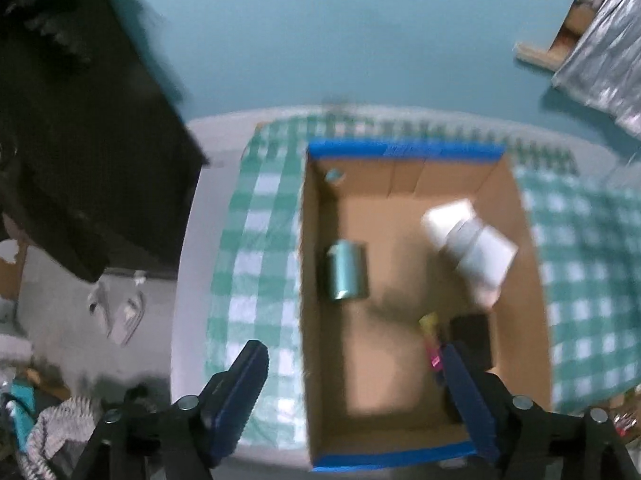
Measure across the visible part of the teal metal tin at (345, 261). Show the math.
Physical span ≈ 6.5 cm
Edges: (344, 240), (348, 299)
Span in pixels = √((348 − 344)² + (299 − 240)²) = 59 px
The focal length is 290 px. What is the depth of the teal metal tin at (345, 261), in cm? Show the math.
Depth = focal length × physical span / span in pixels = 290 × 6.5 / 59 = 31.9 cm
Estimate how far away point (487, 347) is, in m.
0.29
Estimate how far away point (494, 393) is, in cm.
7.4
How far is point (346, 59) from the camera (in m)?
0.57
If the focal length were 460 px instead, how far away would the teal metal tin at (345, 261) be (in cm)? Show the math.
Depth = focal length × physical span / span in pixels = 460 × 6.5 / 59 = 50.7 cm
